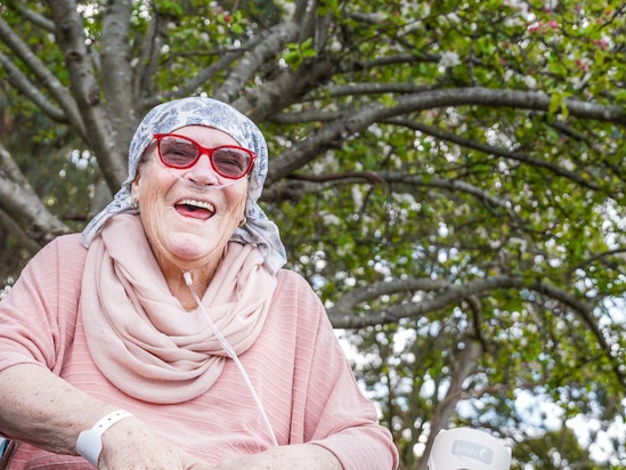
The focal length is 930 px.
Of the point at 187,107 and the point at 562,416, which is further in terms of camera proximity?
the point at 562,416

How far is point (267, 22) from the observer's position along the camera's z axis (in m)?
8.09

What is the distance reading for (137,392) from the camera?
2.24 m

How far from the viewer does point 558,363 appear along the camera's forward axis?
780 centimetres

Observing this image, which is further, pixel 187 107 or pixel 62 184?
pixel 62 184

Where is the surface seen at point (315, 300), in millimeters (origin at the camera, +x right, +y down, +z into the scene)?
(6, 187, 2656)

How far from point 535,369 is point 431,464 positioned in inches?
359

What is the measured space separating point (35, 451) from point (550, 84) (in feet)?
14.6

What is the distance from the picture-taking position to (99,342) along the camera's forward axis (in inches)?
89.3

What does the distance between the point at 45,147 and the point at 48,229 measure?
5883 millimetres

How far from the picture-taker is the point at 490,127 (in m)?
7.66

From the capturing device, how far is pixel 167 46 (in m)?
7.27

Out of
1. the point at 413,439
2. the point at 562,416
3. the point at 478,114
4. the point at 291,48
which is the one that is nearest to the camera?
the point at 291,48

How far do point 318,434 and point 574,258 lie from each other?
18.0 feet

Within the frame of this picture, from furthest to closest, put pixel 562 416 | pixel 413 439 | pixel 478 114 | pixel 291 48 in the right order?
pixel 413 439 → pixel 562 416 → pixel 478 114 → pixel 291 48

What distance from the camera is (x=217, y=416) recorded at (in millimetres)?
2321

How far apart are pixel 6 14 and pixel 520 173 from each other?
13.2 feet

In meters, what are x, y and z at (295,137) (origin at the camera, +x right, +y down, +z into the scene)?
(-0.15, -0.82, 7.90)

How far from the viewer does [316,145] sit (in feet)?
19.0

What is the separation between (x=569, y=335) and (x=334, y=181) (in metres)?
3.31

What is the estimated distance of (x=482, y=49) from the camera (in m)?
5.85

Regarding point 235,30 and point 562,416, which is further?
point 562,416

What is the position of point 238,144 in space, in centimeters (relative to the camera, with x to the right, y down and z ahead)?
(-20, -25, 257)
